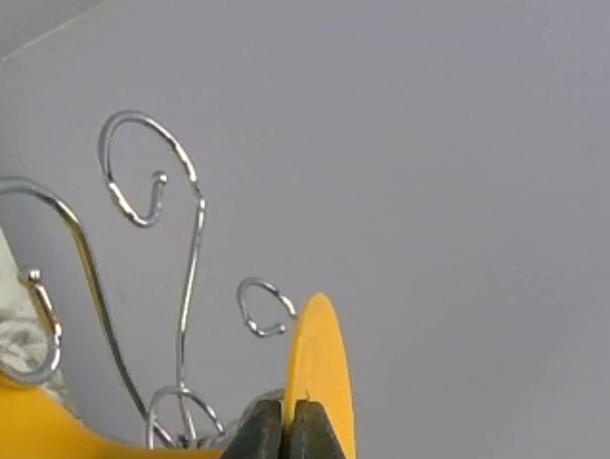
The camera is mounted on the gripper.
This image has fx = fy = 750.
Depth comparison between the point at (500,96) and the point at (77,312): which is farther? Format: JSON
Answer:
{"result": "point at (77,312)"}
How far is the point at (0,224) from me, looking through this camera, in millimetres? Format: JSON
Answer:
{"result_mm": 759}
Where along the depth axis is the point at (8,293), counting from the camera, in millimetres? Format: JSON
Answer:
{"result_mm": 721}
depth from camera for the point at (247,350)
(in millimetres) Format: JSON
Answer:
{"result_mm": 735}
